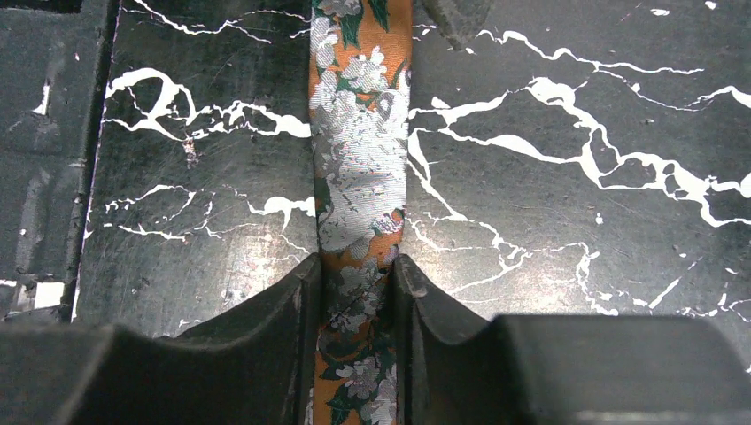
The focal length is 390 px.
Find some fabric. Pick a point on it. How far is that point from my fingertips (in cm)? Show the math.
Where the fingertips would meet: at (355, 262), depth ≈ 14.9 cm
Fabric: at (360, 28), depth ≈ 12.4 cm
Forward = object depth - fingertip depth = 12.4 - 14.9 = -2.5 cm
Right of the fingertips ≈ 0.3 cm
Down from the fingertips ≈ -7.8 cm
Total distance = √(forward² + right² + down²) = √((-2.5)² + 0.3² + (-7.8)²) = 8.2 cm
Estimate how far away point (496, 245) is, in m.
0.16
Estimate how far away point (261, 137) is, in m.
0.16
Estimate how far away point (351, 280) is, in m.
0.14
